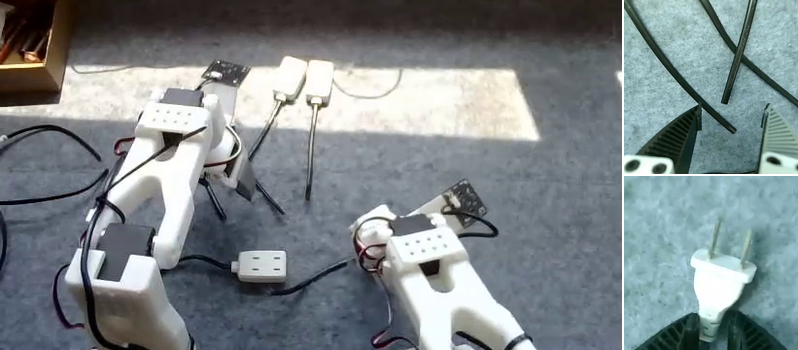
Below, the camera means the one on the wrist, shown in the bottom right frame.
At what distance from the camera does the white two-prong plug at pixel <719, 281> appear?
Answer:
I'd estimate 10.3 cm.
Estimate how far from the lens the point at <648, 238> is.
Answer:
About 11.8 cm.
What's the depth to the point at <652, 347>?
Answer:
The depth is 10.1 cm.
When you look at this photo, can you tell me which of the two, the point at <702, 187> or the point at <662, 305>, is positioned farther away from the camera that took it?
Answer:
Farther: the point at <662, 305>
